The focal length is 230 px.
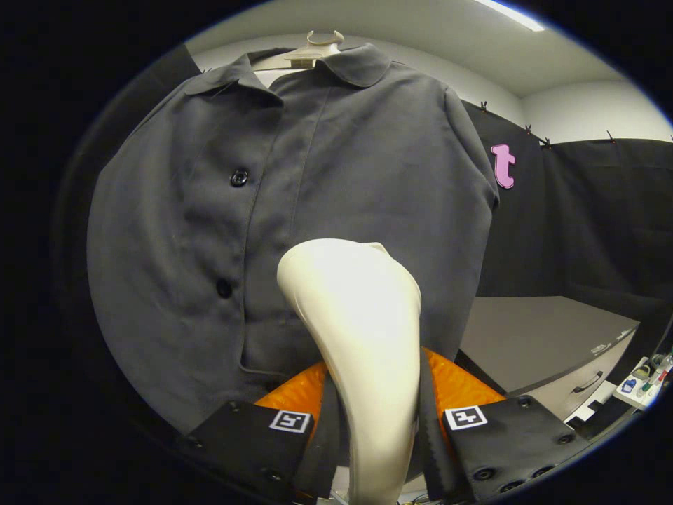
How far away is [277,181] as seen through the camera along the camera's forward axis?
0.587 ft

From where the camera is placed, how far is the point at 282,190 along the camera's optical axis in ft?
0.589

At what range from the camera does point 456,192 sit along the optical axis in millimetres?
185

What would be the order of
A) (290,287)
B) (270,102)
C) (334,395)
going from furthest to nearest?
(270,102) > (290,287) > (334,395)

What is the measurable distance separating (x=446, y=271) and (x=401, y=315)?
9.2 centimetres

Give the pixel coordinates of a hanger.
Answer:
(308, 52)

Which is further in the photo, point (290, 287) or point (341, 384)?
point (290, 287)

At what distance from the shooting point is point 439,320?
178mm

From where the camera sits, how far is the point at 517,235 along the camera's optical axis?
950 mm

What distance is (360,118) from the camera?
0.614 feet

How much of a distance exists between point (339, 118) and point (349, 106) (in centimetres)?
2.2

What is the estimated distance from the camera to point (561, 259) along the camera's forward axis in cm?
84.4

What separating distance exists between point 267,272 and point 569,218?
5.028 feet

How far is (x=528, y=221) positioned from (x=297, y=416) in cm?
142.3

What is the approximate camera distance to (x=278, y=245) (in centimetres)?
17.9

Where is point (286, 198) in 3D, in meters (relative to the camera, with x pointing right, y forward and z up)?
(-0.042, 0.180, 0.050)

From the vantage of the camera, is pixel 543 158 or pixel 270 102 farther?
pixel 543 158

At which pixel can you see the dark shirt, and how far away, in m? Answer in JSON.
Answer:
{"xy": [318, 196], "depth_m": 0.185}

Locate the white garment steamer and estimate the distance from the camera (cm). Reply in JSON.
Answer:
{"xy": [357, 315], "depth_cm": 10.7}

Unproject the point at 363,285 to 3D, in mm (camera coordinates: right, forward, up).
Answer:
(14, 116, -20)
